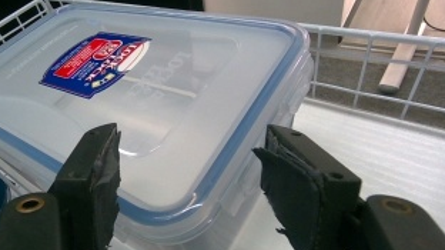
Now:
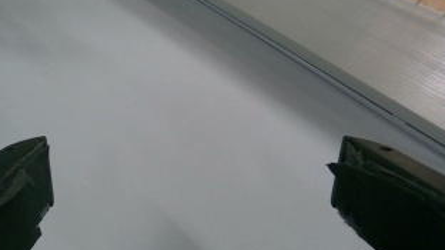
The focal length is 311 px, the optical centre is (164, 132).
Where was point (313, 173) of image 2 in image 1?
out of view
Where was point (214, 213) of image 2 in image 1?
out of view
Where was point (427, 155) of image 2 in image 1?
out of view
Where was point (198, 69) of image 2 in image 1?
out of view
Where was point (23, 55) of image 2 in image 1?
out of view
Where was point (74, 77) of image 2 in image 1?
out of view
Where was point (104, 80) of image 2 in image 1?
out of view
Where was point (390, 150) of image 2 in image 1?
on the gripper
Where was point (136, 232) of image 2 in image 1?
out of view
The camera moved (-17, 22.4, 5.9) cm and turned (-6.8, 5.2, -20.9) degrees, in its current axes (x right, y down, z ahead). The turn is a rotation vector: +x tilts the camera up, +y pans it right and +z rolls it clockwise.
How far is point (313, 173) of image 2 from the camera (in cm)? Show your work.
Match in image 1: out of view, so can't triangulate
Depth ≈ 18.8 cm
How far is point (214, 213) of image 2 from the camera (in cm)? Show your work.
Match in image 1: out of view, so can't triangulate
Depth ≈ 16.7 cm
